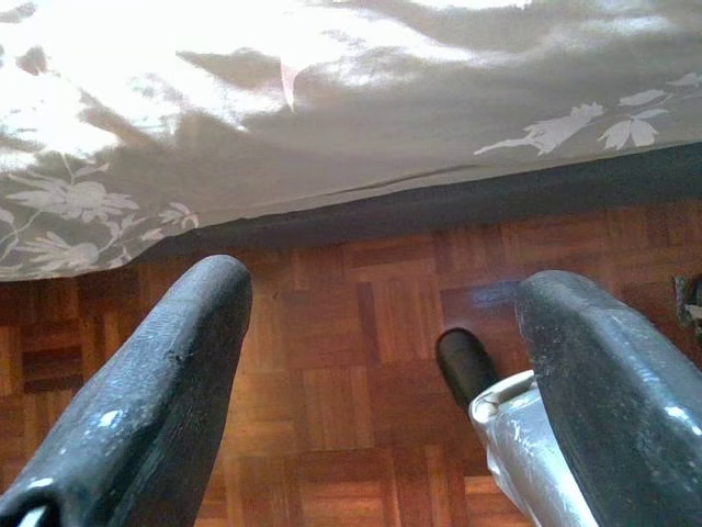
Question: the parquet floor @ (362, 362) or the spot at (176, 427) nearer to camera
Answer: spot at (176, 427)

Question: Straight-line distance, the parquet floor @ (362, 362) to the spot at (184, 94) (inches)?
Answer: 19.8

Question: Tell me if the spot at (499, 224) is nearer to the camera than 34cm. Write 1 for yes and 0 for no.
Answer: 0

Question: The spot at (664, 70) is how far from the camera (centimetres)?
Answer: 28.9

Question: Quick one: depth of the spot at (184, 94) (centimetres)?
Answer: 30.2

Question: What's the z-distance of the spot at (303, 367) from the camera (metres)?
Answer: 0.720

